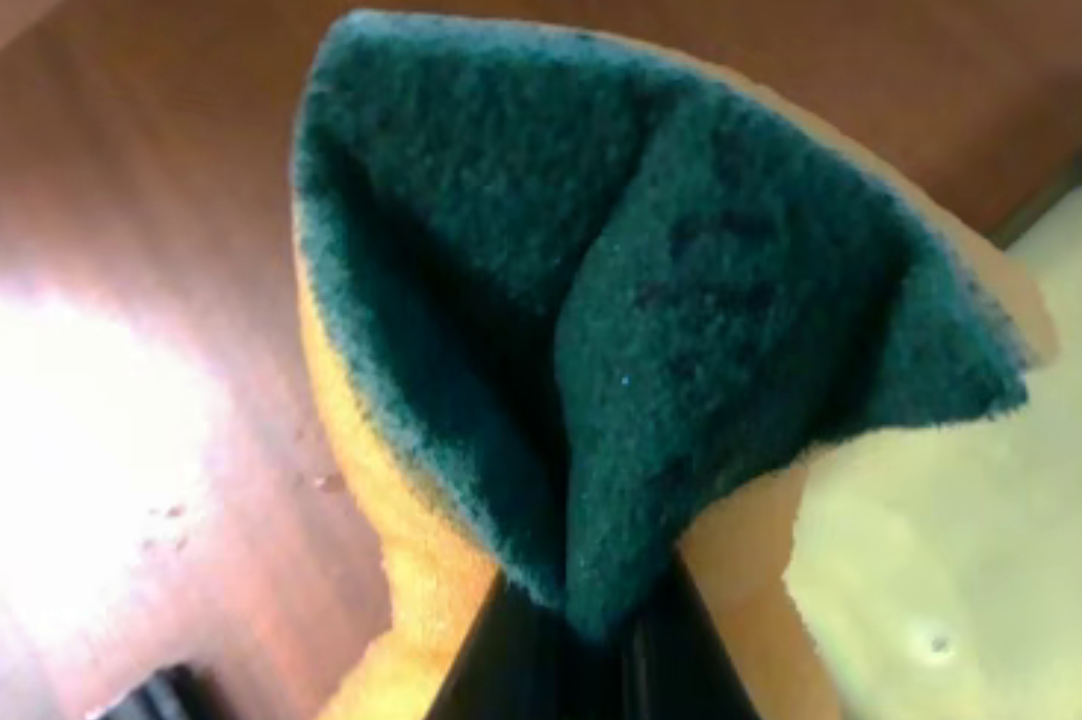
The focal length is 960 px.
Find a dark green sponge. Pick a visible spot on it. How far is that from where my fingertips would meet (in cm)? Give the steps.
Where the fingertips would meet: at (594, 586), depth ≈ 9.5 cm
Dark green sponge: at (638, 299), depth ≈ 8.5 cm
Ahead = object depth − fingertip depth = 8.5 − 9.5 = -1.0 cm
Right of the fingertips ≈ 0.4 cm
Down from the fingertips ≈ -2.9 cm
Total distance = √(ahead² + right² + down²) = √((-1.0)² + 0.4² + (-2.9)²) = 3.1 cm
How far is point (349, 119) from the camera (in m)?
0.088
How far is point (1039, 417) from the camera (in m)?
0.399
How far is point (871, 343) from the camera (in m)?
0.089
